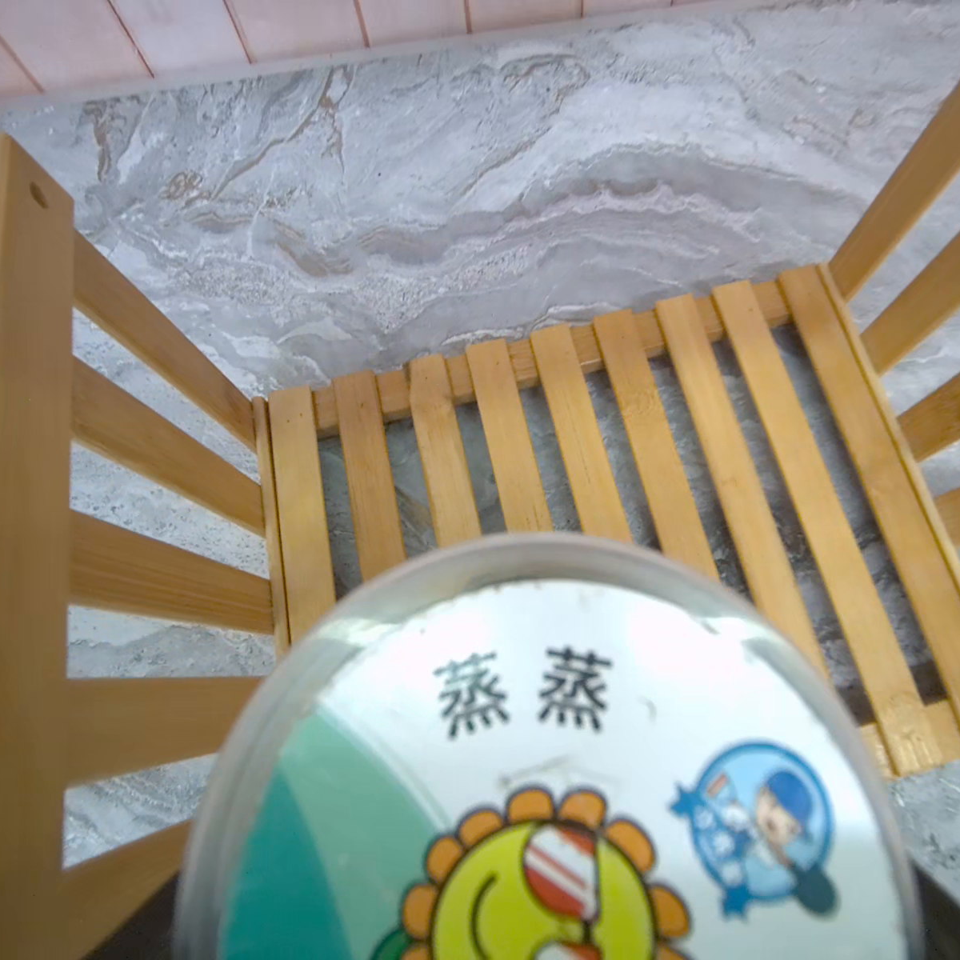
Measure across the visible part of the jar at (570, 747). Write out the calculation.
True size: about 7.6 cm
Edges: (223, 747), (863, 747)
Size in pixels = 863 - 223 = 640 px
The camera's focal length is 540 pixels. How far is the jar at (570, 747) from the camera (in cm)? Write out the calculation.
Distance from the camera = focal length * true size / size in pixels = 540 * 7.6 / 640 = 6.4 cm
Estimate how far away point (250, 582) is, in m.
0.21
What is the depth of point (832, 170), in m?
0.30
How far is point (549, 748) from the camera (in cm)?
6.1
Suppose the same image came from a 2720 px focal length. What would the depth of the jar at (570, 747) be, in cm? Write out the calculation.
Distance from the camera = focal length * true size / size in pixels = 2720 * 7.6 / 640 = 32.3 cm
